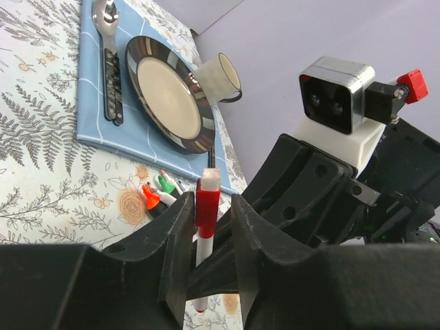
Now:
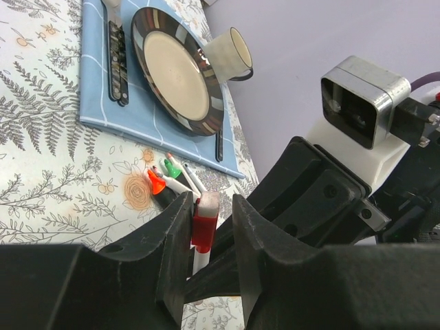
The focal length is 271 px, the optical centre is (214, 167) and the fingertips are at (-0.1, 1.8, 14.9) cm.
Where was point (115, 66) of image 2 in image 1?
[110, 88]
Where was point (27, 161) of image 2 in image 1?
[26, 176]
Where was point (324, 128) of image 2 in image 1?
[307, 126]
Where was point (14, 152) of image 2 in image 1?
[14, 167]
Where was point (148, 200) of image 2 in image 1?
[143, 215]
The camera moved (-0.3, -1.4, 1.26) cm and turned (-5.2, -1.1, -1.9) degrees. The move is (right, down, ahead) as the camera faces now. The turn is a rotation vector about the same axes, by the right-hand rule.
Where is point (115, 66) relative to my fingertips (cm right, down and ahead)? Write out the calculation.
Same point in image 1: (110, 88)
Lens distortion: small
Without the rotation = (110, 88) rotated by (5.2, 1.1, 1.9) degrees = (116, 58)
Disparity in y = 58 − 66 = -8 px, too small to triangulate
Estimated depth ≈ 33.5 cm
Right of the camera ≈ -12.4 cm
Down from the camera ≈ -12.6 cm
Offset = (right, down, depth) − fingertips = (-12.4, -12.6, 33.5) − (-0.1, 1.8, 14.9) = (-12.3, -14.4, 18.6) cm
Would closing now pinch that exact spot? no
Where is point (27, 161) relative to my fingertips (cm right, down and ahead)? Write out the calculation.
Same point in image 1: (26, 176)
Lens distortion: small
Without the rotation = (26, 176) rotated by (5.2, 1.1, 1.9) degrees = (33, 145)
Disparity in y = 145 − 161 = -16 px
Pixels from centre = 145 − 167 = -22 px
Depth = (focal length × move down − pixels from centre × move ahead) / disparity = (271 × (-1.4) − (-22) × 1.26) / (-16) = (-379.4 − (-27.72)) / (-16) = -351.68 / (-16) = 22.0 cm
Right of the camera ≈ -15.5 cm
Down from the camera ≈ -0.5 cm
Offset = (right, down, depth) − fingertips = (-15.5, -0.5, 22.0) − (-0.1, 1.8, 14.9) = (-15.4, -2.3, 7.1) cm
Would closing now pinch that exact spot? no
